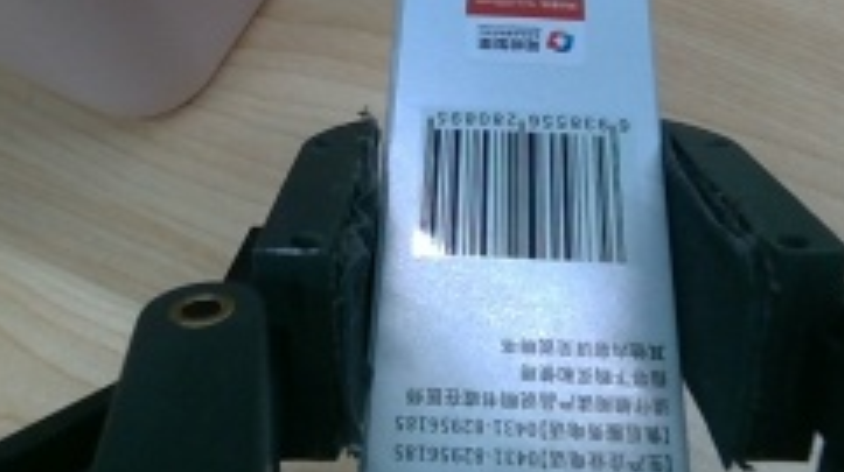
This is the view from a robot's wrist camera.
Input: I'm about to grab the barcode at (523, 187). How wide is it?
Output: It's about 0.016 metres across.
Input: How far does the barcode at (523, 187) extend at its longest?
Output: It's about 0.023 metres long.
